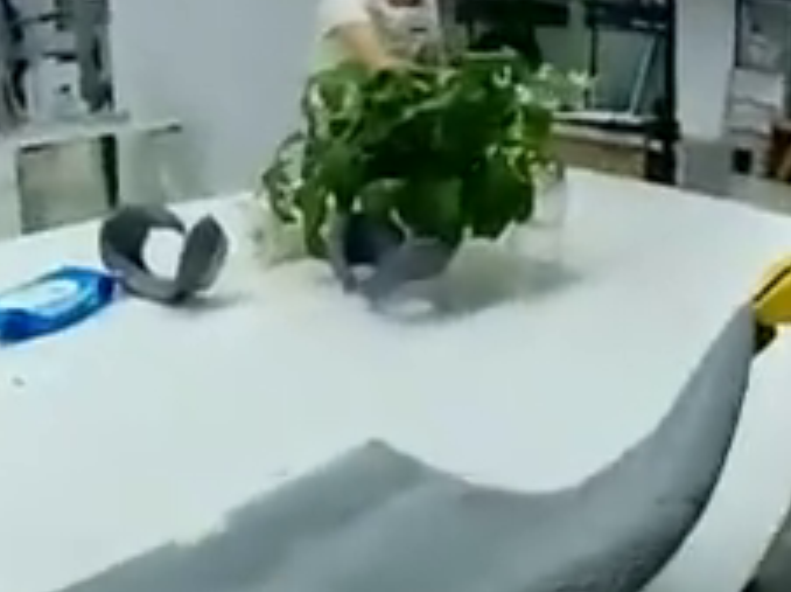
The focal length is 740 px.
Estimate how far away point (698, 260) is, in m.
1.086
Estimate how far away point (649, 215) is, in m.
1.394
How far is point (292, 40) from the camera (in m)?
3.512
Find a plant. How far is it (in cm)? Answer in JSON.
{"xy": [432, 152], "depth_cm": 84.2}
